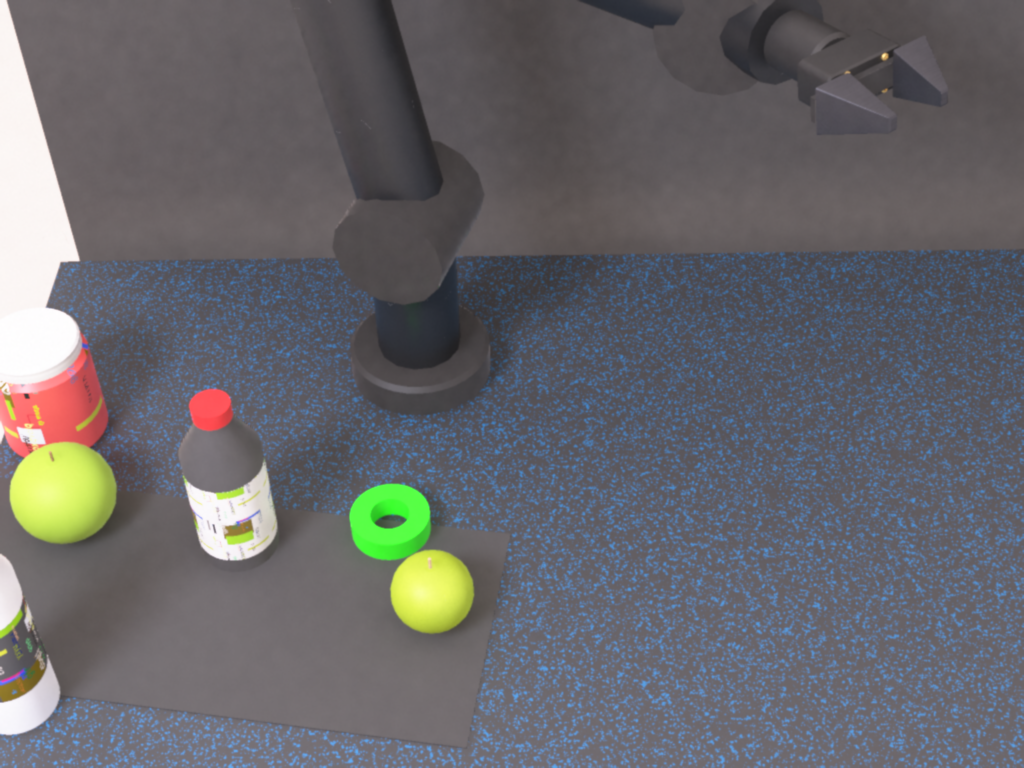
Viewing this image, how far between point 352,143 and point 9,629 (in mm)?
437

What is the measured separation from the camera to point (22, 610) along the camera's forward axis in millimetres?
1050

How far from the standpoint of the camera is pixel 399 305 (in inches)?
50.26

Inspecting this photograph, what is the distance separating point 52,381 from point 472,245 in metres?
0.50

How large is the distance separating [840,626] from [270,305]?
0.61 metres

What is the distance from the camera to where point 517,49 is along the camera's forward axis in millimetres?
1415

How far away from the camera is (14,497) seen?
1197mm

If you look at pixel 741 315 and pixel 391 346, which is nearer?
pixel 391 346

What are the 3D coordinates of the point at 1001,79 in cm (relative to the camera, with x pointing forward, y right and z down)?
(143.7, 46.3, -28.8)

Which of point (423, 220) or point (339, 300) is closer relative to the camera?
point (423, 220)

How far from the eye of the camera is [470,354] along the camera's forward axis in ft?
4.39

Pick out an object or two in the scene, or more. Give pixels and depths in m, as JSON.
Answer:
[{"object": "jar", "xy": [47, 382], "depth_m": 1.240}]

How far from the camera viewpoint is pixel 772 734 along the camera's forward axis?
3.604ft

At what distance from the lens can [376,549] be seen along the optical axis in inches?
47.66

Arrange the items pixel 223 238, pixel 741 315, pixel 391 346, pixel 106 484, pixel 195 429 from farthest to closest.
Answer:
pixel 223 238 > pixel 741 315 > pixel 391 346 > pixel 106 484 > pixel 195 429

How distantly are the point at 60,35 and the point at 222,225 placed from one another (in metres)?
0.25

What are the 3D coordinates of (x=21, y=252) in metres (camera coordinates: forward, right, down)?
(2.733, -0.883, -0.237)

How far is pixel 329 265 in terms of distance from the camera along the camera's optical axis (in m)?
1.48
